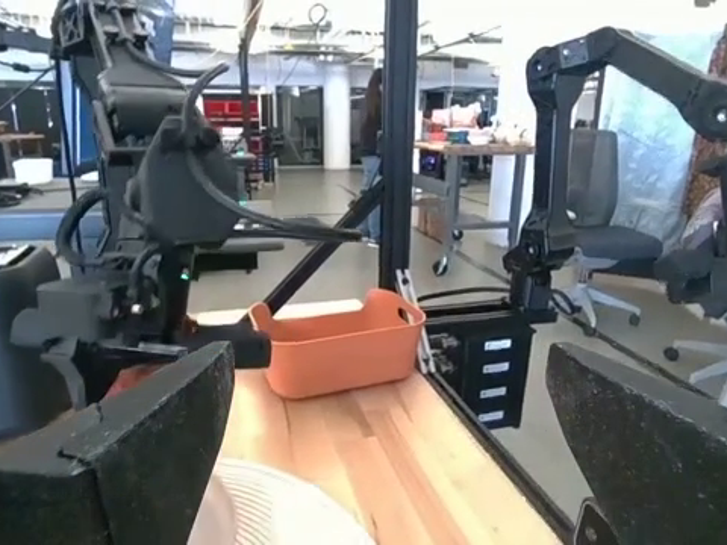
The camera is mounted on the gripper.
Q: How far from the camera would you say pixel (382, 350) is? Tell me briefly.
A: Roughly 58 centimetres from the viewpoint.
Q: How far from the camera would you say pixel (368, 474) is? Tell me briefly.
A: Roughly 44 centimetres from the viewpoint.
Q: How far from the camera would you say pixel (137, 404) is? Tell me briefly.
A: Roughly 7 centimetres from the viewpoint.
